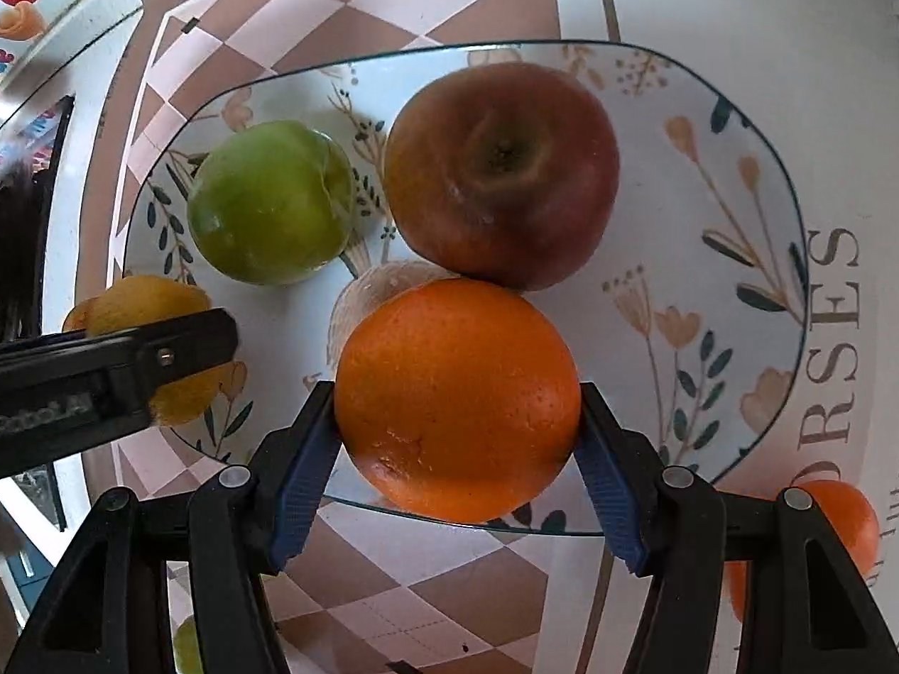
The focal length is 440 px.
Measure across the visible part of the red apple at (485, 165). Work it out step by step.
Physical size: about 5.8 cm
Edges: (388, 139), (613, 200)
Size in the image = sqrt((613 - 388)^2 + (200 - 139)^2) = 233 px
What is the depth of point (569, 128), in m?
0.093
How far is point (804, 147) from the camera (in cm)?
12.8
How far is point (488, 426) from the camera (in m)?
0.084
